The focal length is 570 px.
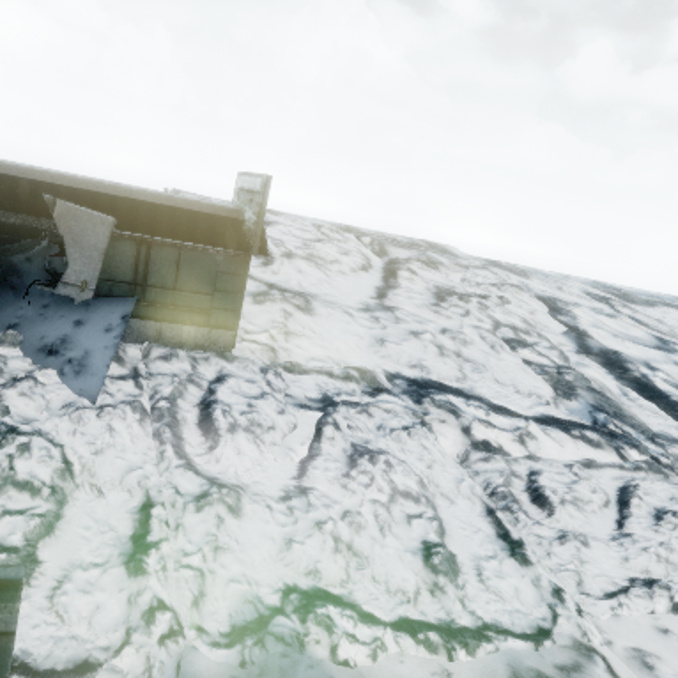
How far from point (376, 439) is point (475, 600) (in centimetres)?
400

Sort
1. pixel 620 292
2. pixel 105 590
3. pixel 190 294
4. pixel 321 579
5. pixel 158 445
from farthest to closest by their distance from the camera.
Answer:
pixel 620 292
pixel 190 294
pixel 158 445
pixel 321 579
pixel 105 590

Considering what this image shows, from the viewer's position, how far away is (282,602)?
24.3 ft

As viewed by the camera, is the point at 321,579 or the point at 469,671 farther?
the point at 321,579

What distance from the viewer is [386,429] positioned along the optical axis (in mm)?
12464

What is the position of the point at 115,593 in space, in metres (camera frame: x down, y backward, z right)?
(3.22, -6.60, -2.82)

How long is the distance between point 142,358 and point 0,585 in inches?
405

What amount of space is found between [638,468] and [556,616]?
7.01 meters

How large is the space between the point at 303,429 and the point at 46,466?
515cm

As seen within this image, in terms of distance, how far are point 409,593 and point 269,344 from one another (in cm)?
799

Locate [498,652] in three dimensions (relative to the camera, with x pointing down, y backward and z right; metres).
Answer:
(4.36, -7.81, 2.18)

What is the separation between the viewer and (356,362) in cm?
1576

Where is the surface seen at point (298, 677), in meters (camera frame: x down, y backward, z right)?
(3.98, -6.30, -0.48)

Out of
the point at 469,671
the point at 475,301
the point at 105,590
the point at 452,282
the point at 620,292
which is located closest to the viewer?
the point at 105,590

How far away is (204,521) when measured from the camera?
816 cm

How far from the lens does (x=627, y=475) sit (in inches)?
566

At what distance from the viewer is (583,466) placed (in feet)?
45.9

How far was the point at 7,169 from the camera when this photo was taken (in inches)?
472

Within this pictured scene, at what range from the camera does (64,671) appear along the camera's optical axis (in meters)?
5.48

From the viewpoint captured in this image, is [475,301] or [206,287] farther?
[475,301]

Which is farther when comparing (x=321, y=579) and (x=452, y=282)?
(x=452, y=282)

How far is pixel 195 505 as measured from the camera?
8.36 m

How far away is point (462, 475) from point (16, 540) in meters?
8.51
